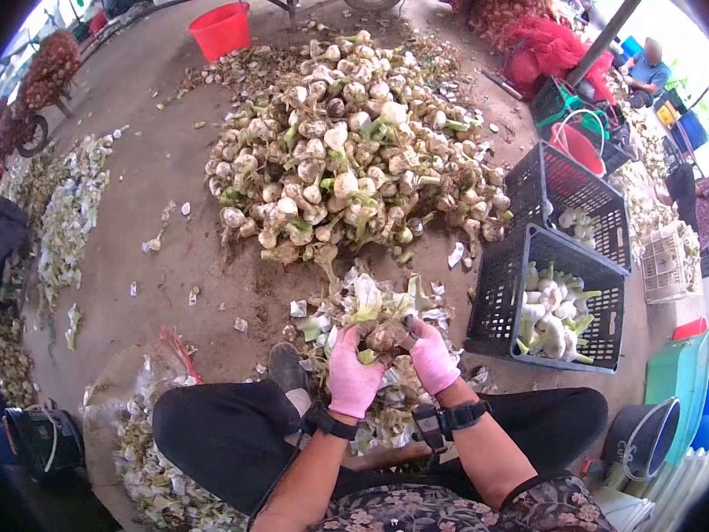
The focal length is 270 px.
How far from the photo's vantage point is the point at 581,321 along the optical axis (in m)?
0.545

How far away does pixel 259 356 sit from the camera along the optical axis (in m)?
0.644

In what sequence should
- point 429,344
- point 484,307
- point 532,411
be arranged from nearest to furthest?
point 429,344 < point 532,411 < point 484,307

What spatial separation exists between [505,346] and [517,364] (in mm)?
259

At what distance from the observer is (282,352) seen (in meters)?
0.615

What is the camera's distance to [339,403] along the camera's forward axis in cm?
33.8

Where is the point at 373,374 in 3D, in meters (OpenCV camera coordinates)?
(0.025, 0.147, 0.347)

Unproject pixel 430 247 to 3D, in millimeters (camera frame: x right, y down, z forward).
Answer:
(210, -50, 729)

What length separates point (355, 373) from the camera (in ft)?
1.115

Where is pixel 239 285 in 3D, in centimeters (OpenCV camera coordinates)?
(-31.1, 5.2, 68.9)

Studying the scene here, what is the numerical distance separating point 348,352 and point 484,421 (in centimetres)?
21.8

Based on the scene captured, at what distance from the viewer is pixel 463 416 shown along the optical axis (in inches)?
11.93

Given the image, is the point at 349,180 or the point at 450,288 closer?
the point at 349,180

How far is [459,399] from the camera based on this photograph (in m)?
0.315

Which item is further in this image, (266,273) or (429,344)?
(266,273)

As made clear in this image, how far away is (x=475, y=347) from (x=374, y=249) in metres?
0.368

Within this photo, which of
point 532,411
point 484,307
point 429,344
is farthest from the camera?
point 484,307

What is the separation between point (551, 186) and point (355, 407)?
90.9 centimetres

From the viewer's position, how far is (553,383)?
0.646m

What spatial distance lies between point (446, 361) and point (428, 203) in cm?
49.9

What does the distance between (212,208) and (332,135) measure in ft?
1.452

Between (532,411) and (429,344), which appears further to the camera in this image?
(532,411)

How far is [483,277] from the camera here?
69.1 cm
